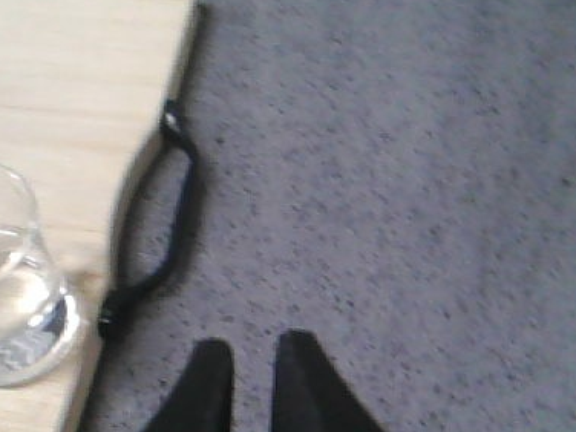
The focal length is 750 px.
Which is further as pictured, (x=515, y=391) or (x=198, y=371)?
(x=515, y=391)

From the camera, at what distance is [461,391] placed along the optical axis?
26.3cm

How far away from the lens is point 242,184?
0.32 m

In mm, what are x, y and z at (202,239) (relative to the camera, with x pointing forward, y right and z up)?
(302, -34, -10)

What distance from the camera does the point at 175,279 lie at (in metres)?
0.29

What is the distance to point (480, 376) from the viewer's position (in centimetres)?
26.7

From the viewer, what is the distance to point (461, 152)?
1.084ft

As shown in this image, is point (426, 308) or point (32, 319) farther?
point (426, 308)

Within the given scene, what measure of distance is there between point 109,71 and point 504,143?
0.591 ft

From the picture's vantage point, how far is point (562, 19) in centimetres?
38.5

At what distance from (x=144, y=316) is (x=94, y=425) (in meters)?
0.04

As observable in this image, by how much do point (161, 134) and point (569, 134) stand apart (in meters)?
0.18

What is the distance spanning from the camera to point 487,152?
33.0 cm

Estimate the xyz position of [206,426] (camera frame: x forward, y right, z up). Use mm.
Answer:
(91, -10, -25)

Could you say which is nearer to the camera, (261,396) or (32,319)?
(32,319)

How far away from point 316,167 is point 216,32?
0.10 m

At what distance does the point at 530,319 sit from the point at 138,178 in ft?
0.54

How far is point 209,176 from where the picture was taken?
323mm

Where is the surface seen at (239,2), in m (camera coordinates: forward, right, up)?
(0.397, -0.026, 0.115)

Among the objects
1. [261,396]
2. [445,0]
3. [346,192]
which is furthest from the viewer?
[445,0]

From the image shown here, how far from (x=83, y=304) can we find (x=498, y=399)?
0.15 meters

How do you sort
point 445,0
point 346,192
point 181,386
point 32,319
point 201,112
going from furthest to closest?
1. point 445,0
2. point 201,112
3. point 346,192
4. point 32,319
5. point 181,386

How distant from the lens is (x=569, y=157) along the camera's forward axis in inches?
12.91
